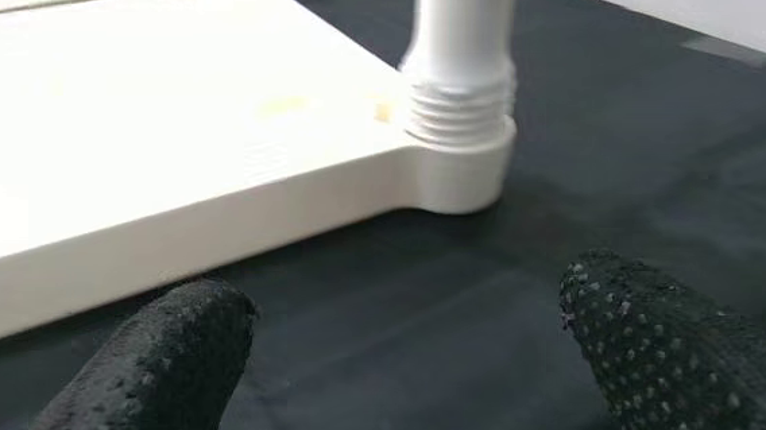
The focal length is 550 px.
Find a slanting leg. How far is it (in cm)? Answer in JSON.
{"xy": [459, 68], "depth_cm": 23.1}
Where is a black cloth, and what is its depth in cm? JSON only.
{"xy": [417, 425], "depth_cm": 19.3}
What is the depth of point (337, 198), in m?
0.253
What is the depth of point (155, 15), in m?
0.413
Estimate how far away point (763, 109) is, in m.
0.352
